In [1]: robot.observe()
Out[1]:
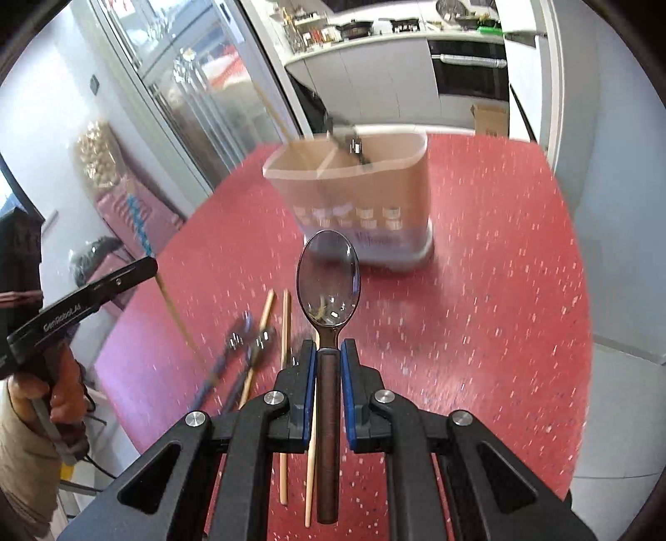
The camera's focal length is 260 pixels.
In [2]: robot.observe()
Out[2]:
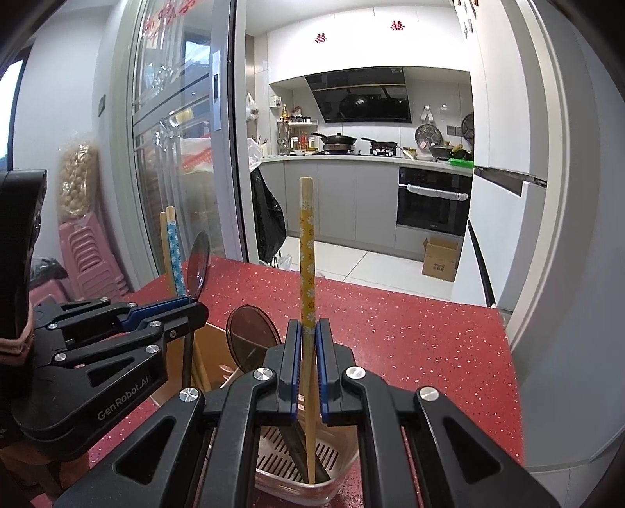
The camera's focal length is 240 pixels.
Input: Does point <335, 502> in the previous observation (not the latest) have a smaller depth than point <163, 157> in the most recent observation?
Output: Yes
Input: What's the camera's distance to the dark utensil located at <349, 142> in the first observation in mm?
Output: 226
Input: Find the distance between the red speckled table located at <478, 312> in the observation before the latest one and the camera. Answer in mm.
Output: 216
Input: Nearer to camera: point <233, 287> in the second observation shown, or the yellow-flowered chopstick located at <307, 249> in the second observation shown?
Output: yellow-flowered chopstick located at <307, 249> in the second observation shown
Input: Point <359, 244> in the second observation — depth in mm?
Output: 1997
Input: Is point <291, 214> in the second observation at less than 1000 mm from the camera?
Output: No
